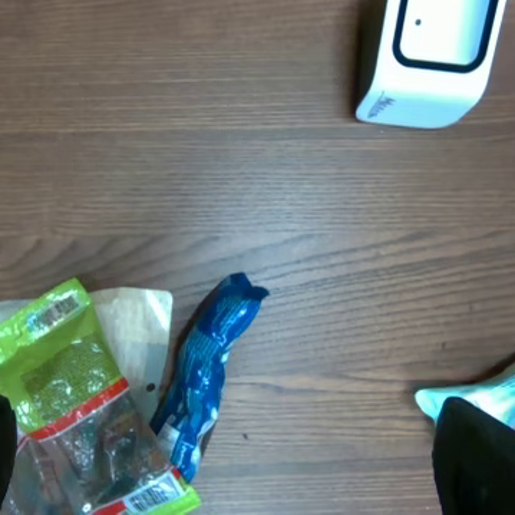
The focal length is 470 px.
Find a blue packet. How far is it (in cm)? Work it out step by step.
Location: (182, 422)
Edges: (170, 456), (242, 274)
Apparent size = sqrt((242 - 170)**2 + (456 - 274)**2) = 196 px
Actual size ~ 14.9 cm
Depth = focal length * actual size / apparent size = 470 * 14.9 / 196 = 35.7 cm
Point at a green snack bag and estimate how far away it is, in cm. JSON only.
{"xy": [93, 469], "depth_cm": 32.1}
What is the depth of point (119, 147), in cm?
39.9
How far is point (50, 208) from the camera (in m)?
0.39
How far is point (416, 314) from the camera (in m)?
0.41
